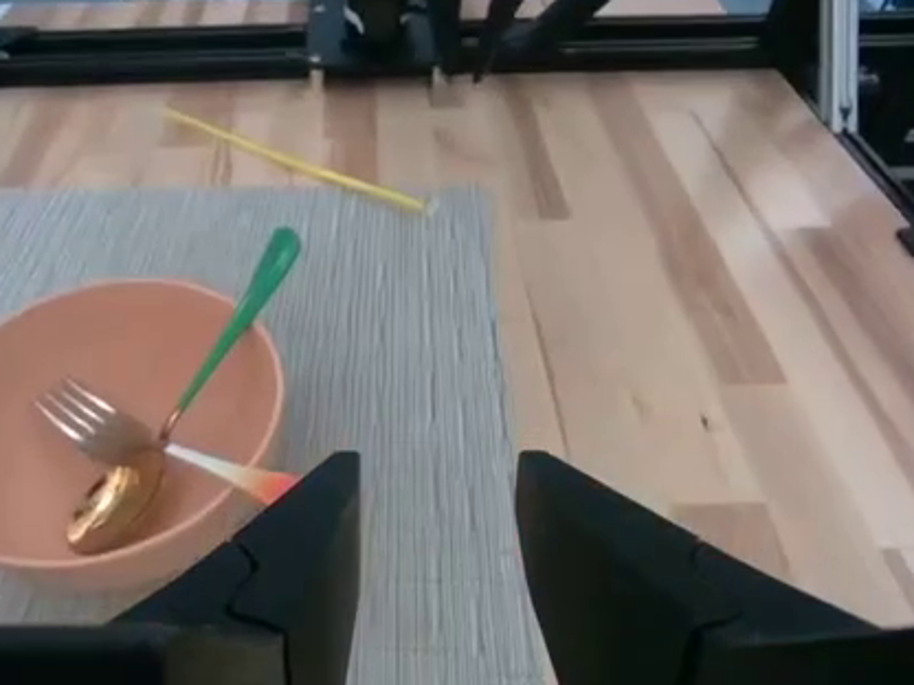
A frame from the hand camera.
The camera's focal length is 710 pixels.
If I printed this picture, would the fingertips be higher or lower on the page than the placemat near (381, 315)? The fingertips are lower in the picture.
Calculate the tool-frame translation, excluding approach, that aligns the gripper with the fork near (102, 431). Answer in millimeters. In the tool frame, pointing the fingers straight at the fork near (102, 431) calls for a shift of 140 millimeters left and 87 millimeters down.
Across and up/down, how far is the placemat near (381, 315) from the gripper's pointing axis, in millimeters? It's 10 millimeters left and 63 millimeters down in the gripper's frame.
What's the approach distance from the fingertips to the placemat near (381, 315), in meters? 0.317 meters ahead.
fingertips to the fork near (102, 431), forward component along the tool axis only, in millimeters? Looks like 204 millimeters.
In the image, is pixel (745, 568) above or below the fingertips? Pixel (745, 568) appears below the fingertips in the image.
